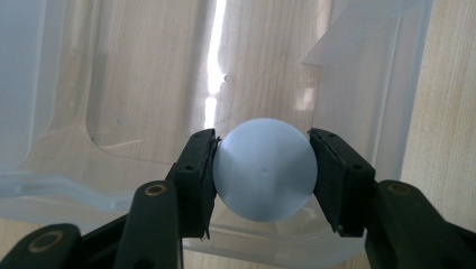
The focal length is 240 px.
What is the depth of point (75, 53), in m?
0.189
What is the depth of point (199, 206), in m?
0.075
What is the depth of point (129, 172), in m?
0.193
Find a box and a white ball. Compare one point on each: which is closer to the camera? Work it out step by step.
Box: pixel (128, 74), depth ≈ 18.8 cm
White ball: pixel (265, 163), depth ≈ 8.6 cm
Compare the depths: 8.6 < 18.8
Closer: white ball
